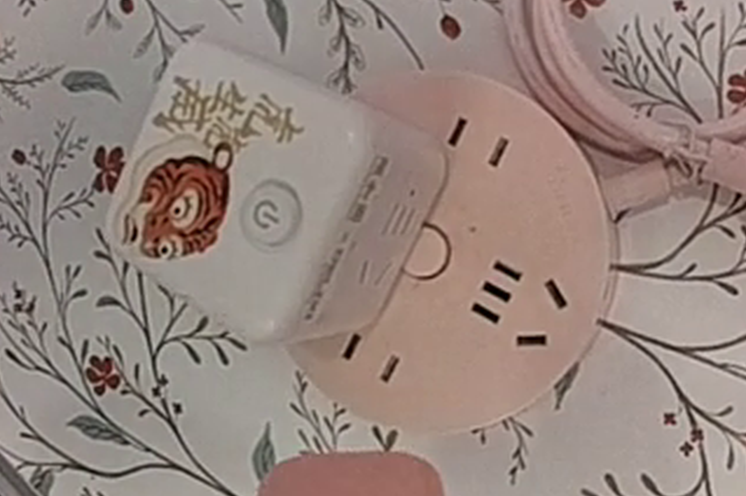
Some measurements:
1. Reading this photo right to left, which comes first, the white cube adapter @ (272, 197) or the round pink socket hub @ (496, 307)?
the round pink socket hub
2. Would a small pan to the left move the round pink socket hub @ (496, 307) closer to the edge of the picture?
yes
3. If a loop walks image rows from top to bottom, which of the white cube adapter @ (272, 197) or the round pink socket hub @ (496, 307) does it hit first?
the white cube adapter
